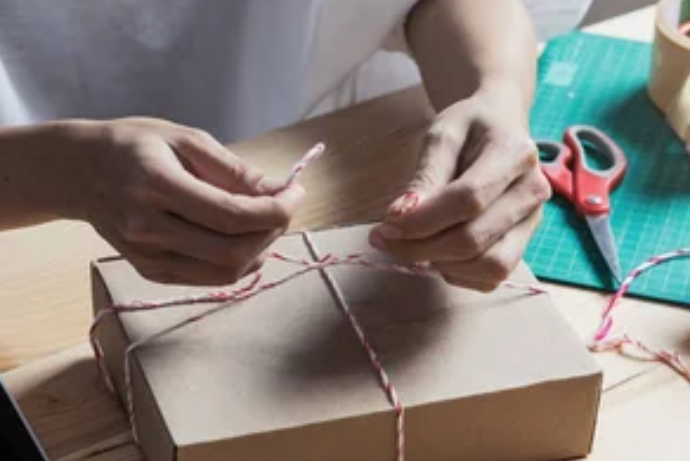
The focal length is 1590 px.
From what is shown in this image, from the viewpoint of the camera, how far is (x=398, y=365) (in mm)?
723

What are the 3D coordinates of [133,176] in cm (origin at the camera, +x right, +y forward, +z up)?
(-10, 75, 3)

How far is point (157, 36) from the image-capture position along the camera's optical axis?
116 centimetres

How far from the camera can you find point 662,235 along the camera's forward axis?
912mm

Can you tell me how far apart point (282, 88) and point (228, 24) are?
64mm

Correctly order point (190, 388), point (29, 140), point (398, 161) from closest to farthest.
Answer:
point (190, 388)
point (29, 140)
point (398, 161)

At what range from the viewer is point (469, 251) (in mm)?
752

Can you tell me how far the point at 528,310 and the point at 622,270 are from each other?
139 mm

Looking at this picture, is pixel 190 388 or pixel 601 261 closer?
pixel 190 388

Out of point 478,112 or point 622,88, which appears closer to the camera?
point 478,112

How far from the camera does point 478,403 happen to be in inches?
28.0

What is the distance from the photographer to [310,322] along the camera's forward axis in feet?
2.44

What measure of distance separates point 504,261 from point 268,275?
4.5 inches

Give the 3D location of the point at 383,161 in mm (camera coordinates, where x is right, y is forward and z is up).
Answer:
(24, 972, 42)

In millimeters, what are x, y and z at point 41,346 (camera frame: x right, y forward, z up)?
(-157, 819, -60)

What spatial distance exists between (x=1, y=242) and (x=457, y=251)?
29 cm

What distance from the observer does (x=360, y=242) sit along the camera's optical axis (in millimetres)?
795

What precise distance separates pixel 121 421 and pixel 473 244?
0.19m

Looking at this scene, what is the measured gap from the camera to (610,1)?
197cm

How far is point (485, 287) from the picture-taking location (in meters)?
0.76

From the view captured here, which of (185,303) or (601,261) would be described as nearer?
(185,303)

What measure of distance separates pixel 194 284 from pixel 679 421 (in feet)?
0.81

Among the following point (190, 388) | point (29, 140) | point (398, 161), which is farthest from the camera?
point (398, 161)
